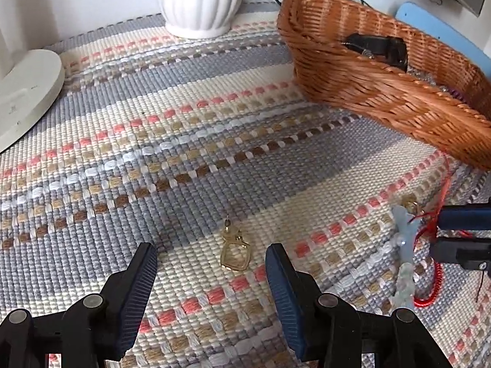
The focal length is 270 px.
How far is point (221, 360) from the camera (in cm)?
9.9
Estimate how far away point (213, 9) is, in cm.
22.5
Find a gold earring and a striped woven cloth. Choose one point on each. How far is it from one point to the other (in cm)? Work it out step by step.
Gold earring: pixel (232, 235), depth ≈ 13.7 cm
Striped woven cloth: pixel (164, 135), depth ≈ 17.5 cm
Difference in the image plane ≈ 7.2 cm
Depth difference = 17.5 − 13.7 = 3.8 cm
Straight-line distance = √(difference in the image plane² + depth difference²) = √(7.2² + 3.8²) = 8.1 cm
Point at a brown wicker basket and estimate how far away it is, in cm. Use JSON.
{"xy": [417, 104], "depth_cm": 14.9}
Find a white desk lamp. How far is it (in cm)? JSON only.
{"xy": [5, 98], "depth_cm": 17.4}
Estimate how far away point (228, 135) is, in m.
0.178
